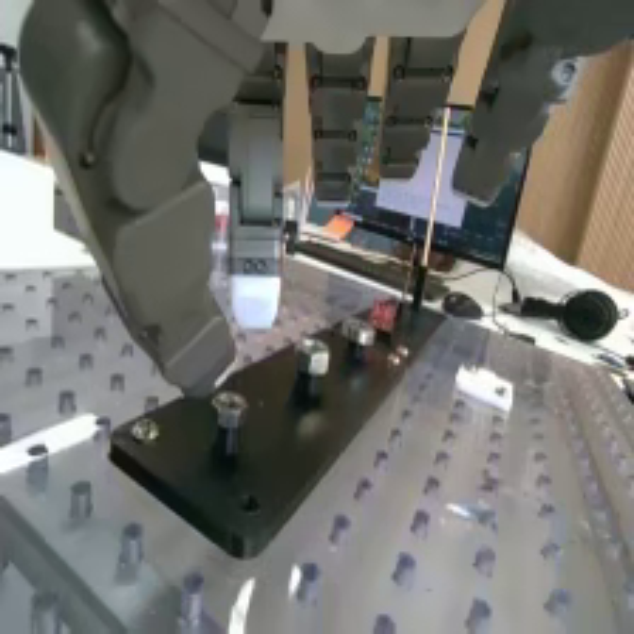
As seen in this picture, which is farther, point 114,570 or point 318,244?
point 318,244

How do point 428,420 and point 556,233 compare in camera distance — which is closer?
point 428,420

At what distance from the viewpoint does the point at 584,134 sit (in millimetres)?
2438

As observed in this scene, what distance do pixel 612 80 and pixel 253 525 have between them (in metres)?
3.09

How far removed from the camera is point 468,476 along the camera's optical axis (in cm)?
18.9

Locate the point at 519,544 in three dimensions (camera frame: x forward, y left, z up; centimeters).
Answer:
(15.5, -8.0, -6.9)

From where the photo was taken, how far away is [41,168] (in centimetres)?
31.4

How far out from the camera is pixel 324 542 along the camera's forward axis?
13.4 cm

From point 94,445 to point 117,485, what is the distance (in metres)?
0.02

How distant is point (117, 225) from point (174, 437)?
0.10 metres

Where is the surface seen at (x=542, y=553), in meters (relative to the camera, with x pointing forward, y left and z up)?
(0.154, -0.089, -0.072)

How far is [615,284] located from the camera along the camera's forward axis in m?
2.25

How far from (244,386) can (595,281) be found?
3.807 feet

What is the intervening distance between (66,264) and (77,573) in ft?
0.92

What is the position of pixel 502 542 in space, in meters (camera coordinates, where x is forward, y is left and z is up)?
(0.154, -0.073, -0.068)

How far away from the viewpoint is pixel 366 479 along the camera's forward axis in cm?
16.9

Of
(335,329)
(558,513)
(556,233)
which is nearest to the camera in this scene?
(558,513)

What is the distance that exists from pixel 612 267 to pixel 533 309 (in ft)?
5.51

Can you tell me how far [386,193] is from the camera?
1230mm

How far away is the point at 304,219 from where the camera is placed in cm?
154.6

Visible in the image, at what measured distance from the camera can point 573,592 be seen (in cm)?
14.0

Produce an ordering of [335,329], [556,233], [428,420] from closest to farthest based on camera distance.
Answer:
1. [428,420]
2. [335,329]
3. [556,233]

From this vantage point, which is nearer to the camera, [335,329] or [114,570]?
[114,570]
